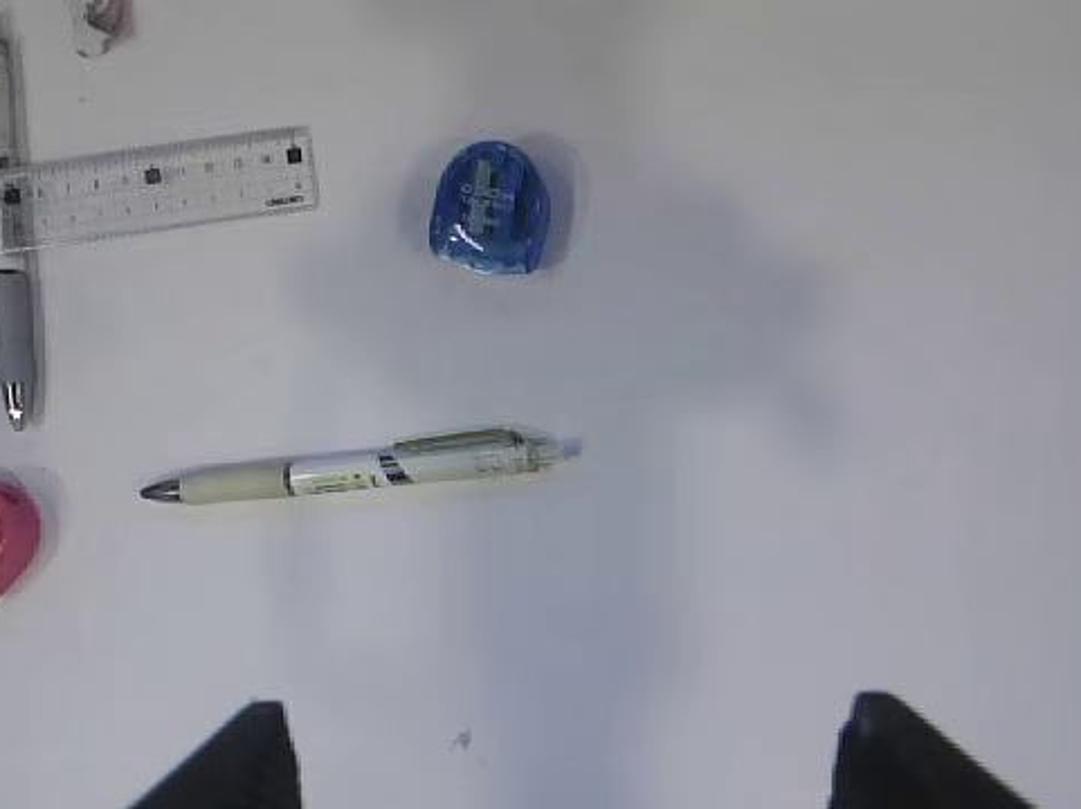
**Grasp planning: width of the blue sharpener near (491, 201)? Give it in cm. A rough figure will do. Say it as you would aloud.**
four centimetres

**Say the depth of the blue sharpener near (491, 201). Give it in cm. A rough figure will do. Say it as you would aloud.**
thirty-five centimetres

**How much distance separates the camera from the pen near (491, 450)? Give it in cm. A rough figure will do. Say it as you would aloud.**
thirty-six centimetres

